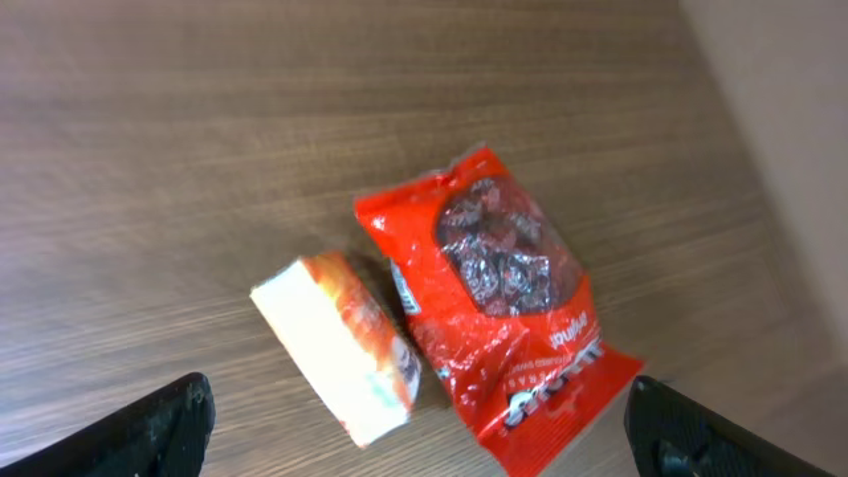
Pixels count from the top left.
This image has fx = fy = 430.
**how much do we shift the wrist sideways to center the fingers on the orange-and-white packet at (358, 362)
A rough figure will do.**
left by 1 inch

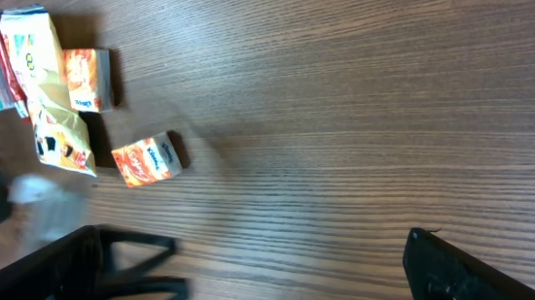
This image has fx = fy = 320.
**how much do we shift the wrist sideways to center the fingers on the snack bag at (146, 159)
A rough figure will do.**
left by 5 inches

